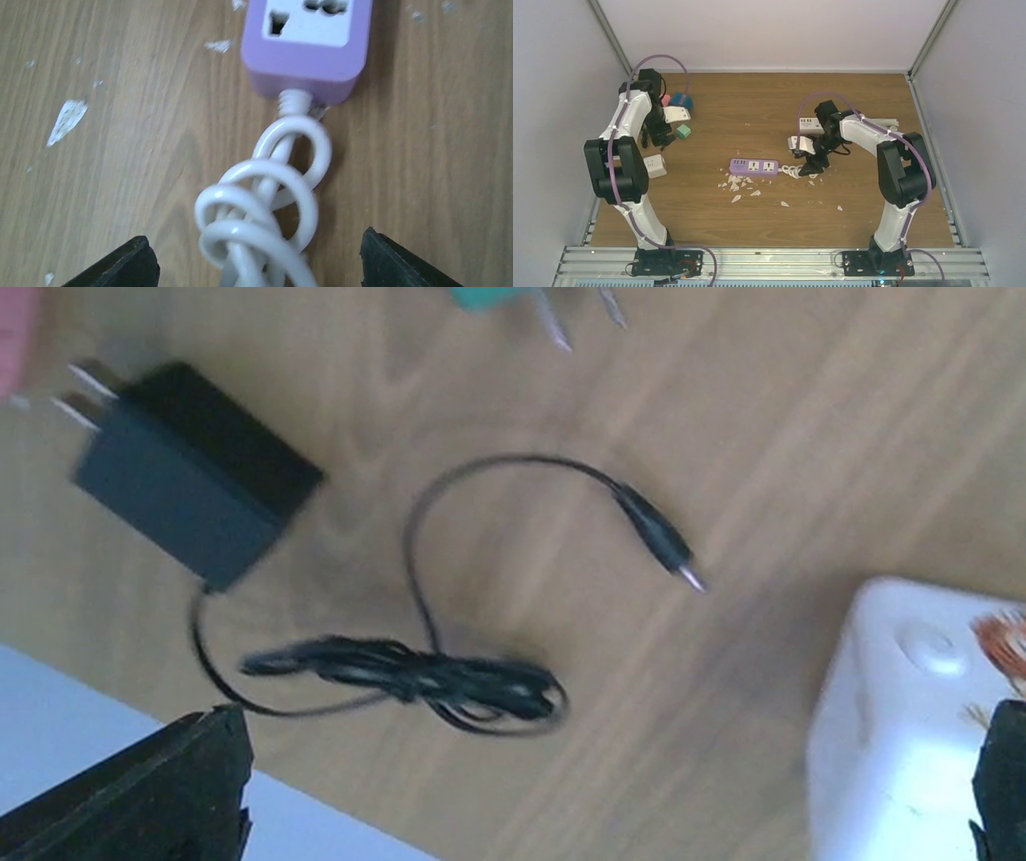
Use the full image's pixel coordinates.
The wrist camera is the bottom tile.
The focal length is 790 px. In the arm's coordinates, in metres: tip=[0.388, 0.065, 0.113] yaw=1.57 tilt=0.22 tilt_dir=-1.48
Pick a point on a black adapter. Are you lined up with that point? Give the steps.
Black adapter: at (191, 475)
Going straight down, the gripper lands at: (698, 433)
Offset right in the image: about -0.117 m
Offset up in the image: about -0.008 m
Image right, in the arm's axes = (cos(yaw), sin(yaw)) = (cos(1.57), sin(1.57)) = (0.001, 1.000)
Image up, in the arm's axes = (-sin(yaw), cos(yaw)) = (-1.000, 0.001)
Move = offset right * image right + offset up * image up = -0.117 * (0.001, 1.000) + (-0.008) * (-1.000, 0.001) = (0.008, -0.117) m
New position = tip + move = (0.388, 0.065) + (0.008, -0.117) = (0.396, -0.052) m
Length of the move = sqrt(0.008^2 + (-0.117)^2) = 0.117 m
Lined up (within 0.02 m)? 0.117 >= 0.02, so no
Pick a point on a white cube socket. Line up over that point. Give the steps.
White cube socket: at (944, 766)
Going straight down, the gripper lands at: (698, 433)
Offset right in the image: about 0.053 m
Offset up in the image: about -0.041 m
Image right, in the arm's axes = (cos(yaw), sin(yaw)) = (cos(1.57), sin(1.57)) = (0.001, 1.000)
Image up, in the arm's axes = (-sin(yaw), cos(yaw)) = (-1.000, 0.001)
Move = offset right * image right + offset up * image up = 0.053 * (0.001, 1.000) + (-0.041) * (-1.000, 0.001) = (0.041, 0.053) m
New position = tip + move = (0.388, 0.065) + (0.041, 0.053) = (0.429, 0.118) m
Length of the move = sqrt(0.041^2 + 0.053^2) = 0.067 m
Lined up already (within 0.02 m)? 0.067 >= 0.02, so no
